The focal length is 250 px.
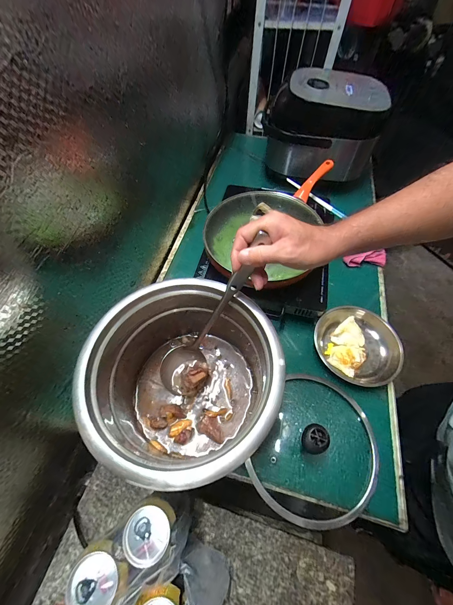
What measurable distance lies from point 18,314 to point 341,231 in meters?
0.405

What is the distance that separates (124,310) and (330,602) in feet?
1.789

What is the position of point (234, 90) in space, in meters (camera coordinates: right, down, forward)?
(0.036, -0.914, 1.065)

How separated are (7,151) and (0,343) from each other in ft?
0.692

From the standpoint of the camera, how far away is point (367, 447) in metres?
0.454

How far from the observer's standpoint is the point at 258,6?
94.9 cm

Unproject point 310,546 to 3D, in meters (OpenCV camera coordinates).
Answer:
(0.140, 0.406, 0.410)

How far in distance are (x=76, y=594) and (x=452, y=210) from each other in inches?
23.39

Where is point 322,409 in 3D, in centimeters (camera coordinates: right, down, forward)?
(18.5, 20.7, 47.6)

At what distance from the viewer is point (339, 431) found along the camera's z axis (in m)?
0.460

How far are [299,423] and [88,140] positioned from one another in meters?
0.582

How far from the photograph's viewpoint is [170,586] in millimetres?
276

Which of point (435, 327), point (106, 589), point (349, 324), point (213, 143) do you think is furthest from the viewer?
point (435, 327)

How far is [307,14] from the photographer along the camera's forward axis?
3.201 feet

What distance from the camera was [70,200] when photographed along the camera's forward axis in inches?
13.74

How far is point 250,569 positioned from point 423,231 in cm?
56.1

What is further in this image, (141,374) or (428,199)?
(141,374)

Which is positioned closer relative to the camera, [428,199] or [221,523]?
[428,199]

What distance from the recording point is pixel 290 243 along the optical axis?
0.921 feet

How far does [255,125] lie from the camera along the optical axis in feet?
4.017

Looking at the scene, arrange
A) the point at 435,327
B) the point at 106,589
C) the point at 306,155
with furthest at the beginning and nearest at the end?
the point at 435,327 → the point at 306,155 → the point at 106,589

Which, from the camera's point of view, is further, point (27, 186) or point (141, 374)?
point (141, 374)

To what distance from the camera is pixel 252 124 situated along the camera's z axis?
48.78 inches
